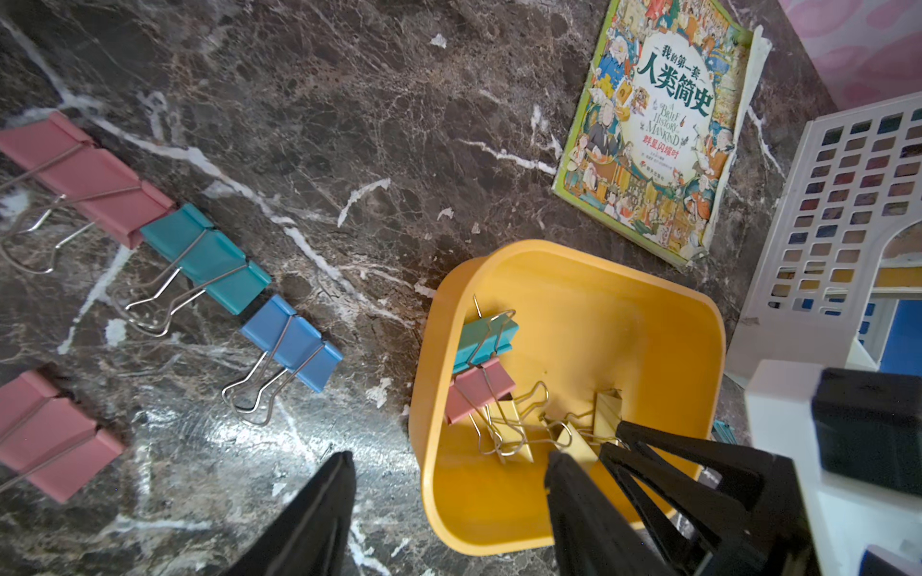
1. To spot the pink binder clip at (94, 185) near the end of an edge-to-edge sweep of the photo, should the sweep begin at the left or right edge?
Options: right | left
right
2. The teal binder clip at (203, 255) would linger in the frame longest under a pan in which direction, left or right?
Options: right | left
left
